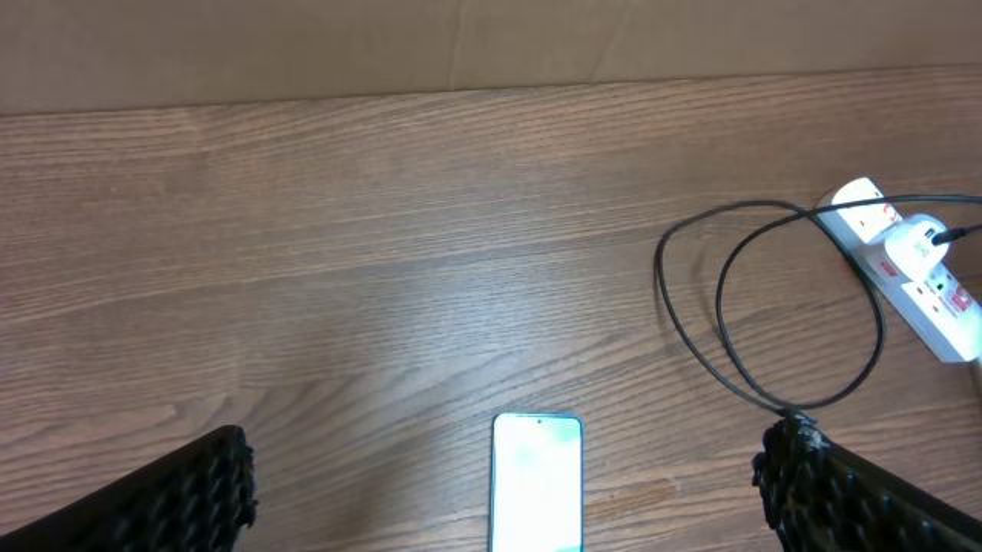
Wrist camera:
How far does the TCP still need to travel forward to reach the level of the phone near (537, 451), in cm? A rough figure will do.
24 centimeters
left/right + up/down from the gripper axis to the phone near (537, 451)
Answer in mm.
38 millimeters right, 238 millimeters down
